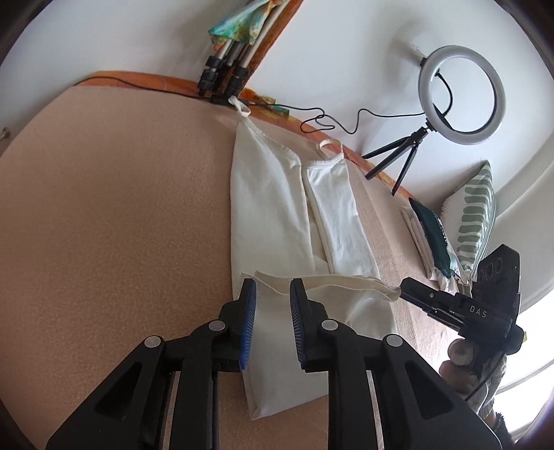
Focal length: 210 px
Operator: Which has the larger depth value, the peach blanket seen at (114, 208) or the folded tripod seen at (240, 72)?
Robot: The folded tripod
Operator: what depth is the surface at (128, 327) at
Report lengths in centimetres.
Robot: 10.6 centimetres
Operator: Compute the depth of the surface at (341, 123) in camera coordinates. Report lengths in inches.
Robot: 17.8 inches
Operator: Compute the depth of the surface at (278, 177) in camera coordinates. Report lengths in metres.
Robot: 0.242 metres
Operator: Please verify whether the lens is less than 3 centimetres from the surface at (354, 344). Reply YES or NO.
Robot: NO
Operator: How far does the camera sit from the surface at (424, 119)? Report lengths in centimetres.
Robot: 42.2 centimetres
